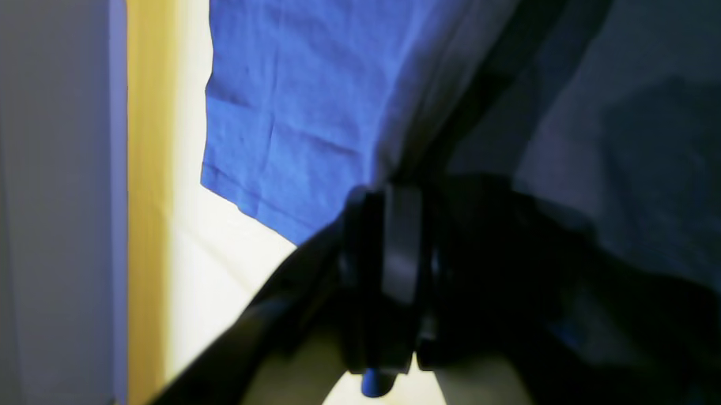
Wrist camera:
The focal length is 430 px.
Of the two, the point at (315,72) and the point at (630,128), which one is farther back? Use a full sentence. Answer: Given the point at (315,72) and the point at (630,128), the farther one from the lens is the point at (315,72).
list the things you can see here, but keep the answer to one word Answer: fabric
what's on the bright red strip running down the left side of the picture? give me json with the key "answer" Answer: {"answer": "the strip on the left is yellow, not red, and there's nothing obvious sitting on it"}
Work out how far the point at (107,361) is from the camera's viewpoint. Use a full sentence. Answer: From the viewpoint of this photo, the point at (107,361) is 55.7 cm away.
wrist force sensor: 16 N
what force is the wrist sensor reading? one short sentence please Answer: the wrist force sensor reads 16 N.
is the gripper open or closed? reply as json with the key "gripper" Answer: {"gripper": "closed"}
